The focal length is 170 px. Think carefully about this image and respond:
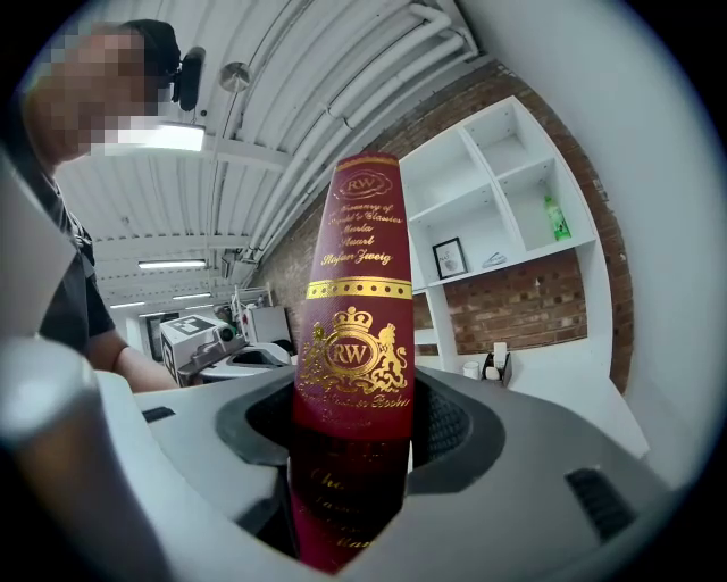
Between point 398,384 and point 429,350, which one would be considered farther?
point 429,350

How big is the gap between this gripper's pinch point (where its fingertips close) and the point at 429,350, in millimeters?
1092

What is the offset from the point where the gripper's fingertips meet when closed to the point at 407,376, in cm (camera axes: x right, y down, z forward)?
(2.9, -1.0, -3.3)

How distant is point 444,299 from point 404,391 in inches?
36.22

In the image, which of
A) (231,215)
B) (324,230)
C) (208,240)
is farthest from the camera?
(208,240)

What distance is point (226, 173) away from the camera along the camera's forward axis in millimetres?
1407

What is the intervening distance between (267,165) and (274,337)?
2.212m

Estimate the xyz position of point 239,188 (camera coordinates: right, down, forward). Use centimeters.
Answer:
(-149.3, -118.7, 169.4)

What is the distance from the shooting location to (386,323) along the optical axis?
0.248ft

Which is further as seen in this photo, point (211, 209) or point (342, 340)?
point (211, 209)

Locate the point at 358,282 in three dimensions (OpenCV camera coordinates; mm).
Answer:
(-1, -1, 82)

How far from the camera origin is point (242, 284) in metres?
4.252

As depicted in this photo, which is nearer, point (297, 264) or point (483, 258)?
point (483, 258)

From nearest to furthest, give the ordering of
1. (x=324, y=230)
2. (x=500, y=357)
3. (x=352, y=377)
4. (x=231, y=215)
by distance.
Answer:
(x=352, y=377), (x=324, y=230), (x=500, y=357), (x=231, y=215)

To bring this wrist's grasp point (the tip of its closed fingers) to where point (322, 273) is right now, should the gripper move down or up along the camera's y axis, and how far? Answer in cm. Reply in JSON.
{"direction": "up", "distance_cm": 5.9}

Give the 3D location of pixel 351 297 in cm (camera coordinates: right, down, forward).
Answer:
(-0.4, 0.6, 8.0)

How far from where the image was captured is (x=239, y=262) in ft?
10.006

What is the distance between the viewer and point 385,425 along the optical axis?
66 mm

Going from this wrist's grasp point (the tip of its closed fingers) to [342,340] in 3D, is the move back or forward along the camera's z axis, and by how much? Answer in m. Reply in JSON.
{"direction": "back", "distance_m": 0.033}

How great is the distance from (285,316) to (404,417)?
282.9 cm

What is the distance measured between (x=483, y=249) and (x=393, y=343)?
0.919 meters

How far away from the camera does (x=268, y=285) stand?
301.8cm

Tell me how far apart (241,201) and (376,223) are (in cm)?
270.5

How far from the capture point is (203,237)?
7.404ft

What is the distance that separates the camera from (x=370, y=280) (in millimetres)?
82

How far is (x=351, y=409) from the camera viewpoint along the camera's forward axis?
0.067 meters

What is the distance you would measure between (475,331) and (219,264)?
4927 mm
